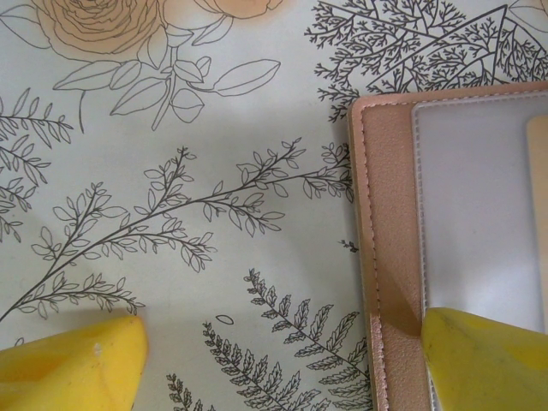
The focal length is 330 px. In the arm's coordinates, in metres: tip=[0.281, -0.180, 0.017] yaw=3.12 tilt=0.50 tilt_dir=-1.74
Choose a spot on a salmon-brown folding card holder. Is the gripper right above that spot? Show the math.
Salmon-brown folding card holder: pixel (449, 188)
Spot straight below the gripper: (282, 324)
Gap right in the image ≈ 0.050 m
Gap up in the image ≈ 0.038 m
Image right, in the arm's axes = (cos(yaw), sin(yaw)) = (cos(3.12), sin(3.12)) = (-1.000, 0.022)
Image up, in the arm's axes = (-sin(yaw), cos(yaw)) = (-0.022, -1.000)
Move = gap right × image right + gap up × image up = 0.050 × (-1.000, 0.022) + 0.038 × (-0.022, -1.000) = (-0.051, -0.037) m
Goal = tip + move = (0.281, -0.180) + (-0.051, -0.037) = (0.230, -0.217) m
Distance to move = √((-0.051)² + (-0.037)²) = 0.063 m
Lined up (within 0.02 m)? 0.063 ≥ 0.02, so no
